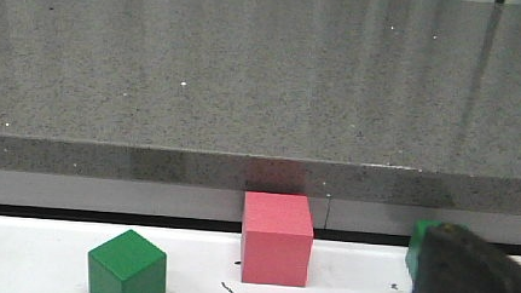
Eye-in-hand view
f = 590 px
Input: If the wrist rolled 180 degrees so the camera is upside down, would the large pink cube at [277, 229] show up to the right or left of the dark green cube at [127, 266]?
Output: Left.
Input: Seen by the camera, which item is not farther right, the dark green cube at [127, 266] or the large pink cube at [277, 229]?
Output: The dark green cube.
